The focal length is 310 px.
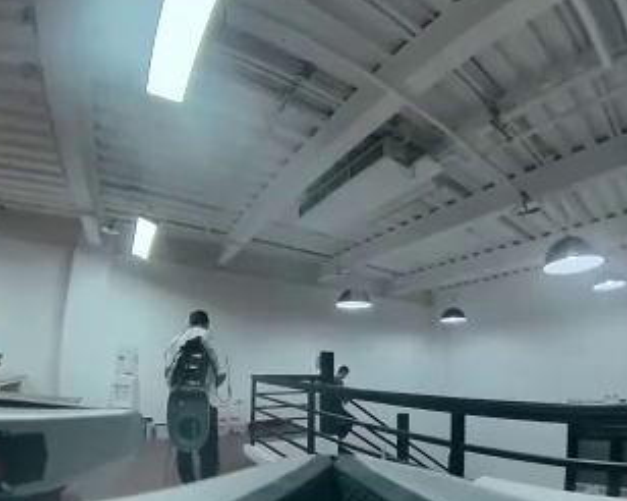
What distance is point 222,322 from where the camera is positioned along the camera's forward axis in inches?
175.97

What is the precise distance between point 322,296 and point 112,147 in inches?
153.16

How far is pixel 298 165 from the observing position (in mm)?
2689

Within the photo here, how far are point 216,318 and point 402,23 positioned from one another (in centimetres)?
416.7

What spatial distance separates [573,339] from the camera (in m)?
4.384

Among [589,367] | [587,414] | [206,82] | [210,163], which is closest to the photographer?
[587,414]

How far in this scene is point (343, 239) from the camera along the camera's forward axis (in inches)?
182.65

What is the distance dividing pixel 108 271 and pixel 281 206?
2747 millimetres

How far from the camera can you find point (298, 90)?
7.068ft

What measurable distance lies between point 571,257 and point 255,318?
416.2 centimetres

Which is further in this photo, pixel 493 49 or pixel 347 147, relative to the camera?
pixel 347 147

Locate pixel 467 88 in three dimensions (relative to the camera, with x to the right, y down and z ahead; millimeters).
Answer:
(1063, -1190, 1979)

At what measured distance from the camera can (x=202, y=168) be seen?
3.074 meters

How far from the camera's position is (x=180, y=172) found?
3.117 metres

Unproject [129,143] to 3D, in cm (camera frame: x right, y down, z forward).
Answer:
(-171.1, -103.5, 267.6)

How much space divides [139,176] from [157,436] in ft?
10.666

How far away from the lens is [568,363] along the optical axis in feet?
14.117

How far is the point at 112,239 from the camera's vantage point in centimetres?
407.7

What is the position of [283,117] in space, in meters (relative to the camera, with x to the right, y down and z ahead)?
(-0.238, -1.058, 2.408)

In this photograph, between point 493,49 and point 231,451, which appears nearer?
point 493,49

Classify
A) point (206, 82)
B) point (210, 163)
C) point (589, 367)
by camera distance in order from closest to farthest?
point (206, 82)
point (210, 163)
point (589, 367)

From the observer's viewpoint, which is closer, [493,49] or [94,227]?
[493,49]

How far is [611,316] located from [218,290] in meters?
6.734
